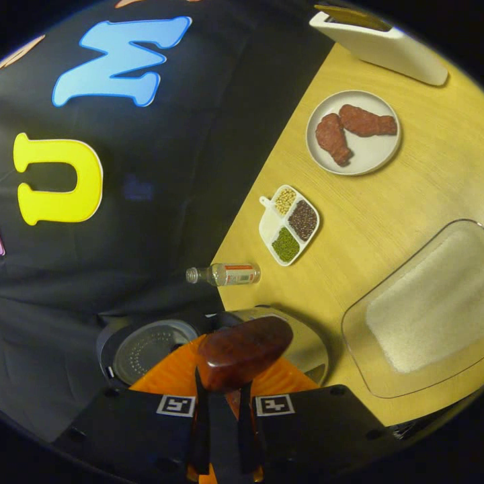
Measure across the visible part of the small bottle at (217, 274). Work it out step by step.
Real span ≈ 19.8 cm
Endpoints: (185, 274), (260, 274)
Span in pixels = 260 - 185 = 75 px
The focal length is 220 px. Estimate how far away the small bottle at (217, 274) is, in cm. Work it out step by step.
Depth = focal length · real span / span in pixels = 220 · 19.8 / 75 = 58.1 cm
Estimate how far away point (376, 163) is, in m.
0.263
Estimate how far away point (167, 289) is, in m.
0.853
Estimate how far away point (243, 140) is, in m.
0.540
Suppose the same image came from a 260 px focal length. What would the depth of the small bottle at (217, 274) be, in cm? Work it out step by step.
Depth = focal length · real span / span in pixels = 260 · 19.8 / 75 = 68.6 cm
